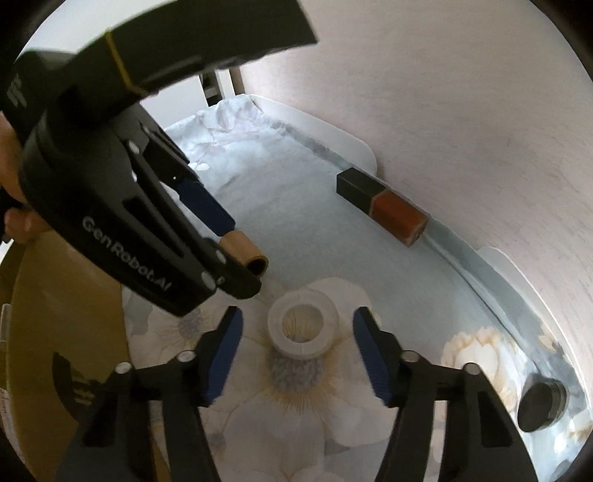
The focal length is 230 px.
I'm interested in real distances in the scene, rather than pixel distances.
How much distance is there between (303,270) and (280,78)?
9.94 inches

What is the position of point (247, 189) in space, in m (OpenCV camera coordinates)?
(-0.049, -0.061, 0.215)

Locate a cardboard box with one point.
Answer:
[55, 333]

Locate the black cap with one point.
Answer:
(540, 406)

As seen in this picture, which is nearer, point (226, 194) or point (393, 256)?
point (393, 256)

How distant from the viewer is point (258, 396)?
10.9cm

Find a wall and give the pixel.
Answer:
(463, 92)

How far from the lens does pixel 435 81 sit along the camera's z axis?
0.093 m

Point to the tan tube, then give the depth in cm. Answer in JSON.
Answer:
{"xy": [247, 251], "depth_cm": 14.5}

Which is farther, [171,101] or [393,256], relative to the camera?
[171,101]

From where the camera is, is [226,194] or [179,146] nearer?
[226,194]

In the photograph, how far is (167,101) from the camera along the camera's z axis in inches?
10.73

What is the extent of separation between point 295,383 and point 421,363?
7.2 centimetres

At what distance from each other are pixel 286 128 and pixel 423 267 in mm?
250

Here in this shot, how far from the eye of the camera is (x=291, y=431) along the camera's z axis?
3.76 inches

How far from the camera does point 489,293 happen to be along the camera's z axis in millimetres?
119

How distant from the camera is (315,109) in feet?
0.716

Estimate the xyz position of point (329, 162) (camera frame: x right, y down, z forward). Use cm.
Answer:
(3.5, -9.4, 22.7)

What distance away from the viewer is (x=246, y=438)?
0.094 metres

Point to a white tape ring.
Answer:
(302,327)

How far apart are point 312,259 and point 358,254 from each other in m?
0.033

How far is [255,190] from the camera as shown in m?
0.213
